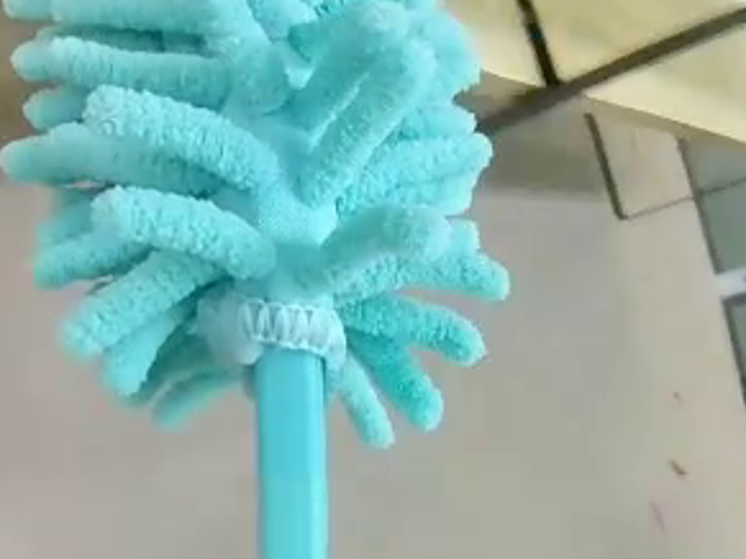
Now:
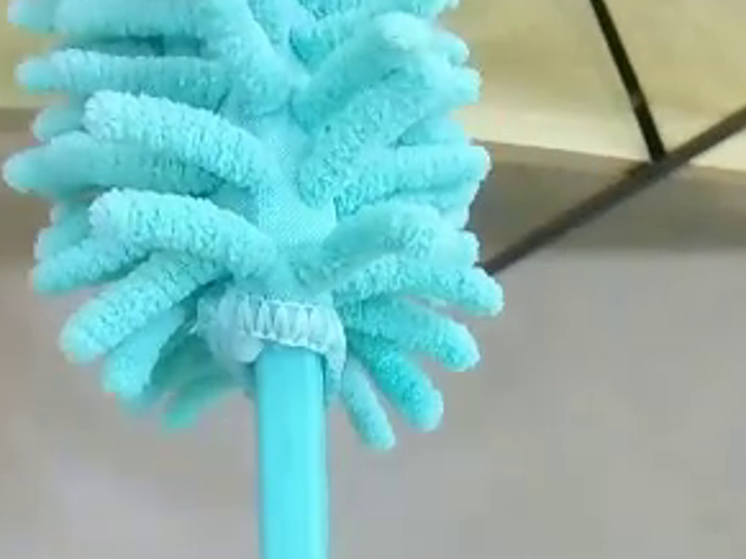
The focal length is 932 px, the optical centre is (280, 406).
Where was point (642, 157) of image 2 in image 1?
[534, 82]
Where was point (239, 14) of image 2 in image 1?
moved
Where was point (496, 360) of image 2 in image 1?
hidden
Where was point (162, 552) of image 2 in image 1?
out of view
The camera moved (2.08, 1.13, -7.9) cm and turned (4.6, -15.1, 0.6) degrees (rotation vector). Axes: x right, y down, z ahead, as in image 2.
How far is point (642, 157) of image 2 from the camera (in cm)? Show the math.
In image 1: (534, 82)
Lens distortion: too large to triangulate
Depth ≈ 38.5 cm
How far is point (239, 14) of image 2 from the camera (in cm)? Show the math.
In image 1: it moved, so can't triangulate
Depth ≈ 12.3 cm
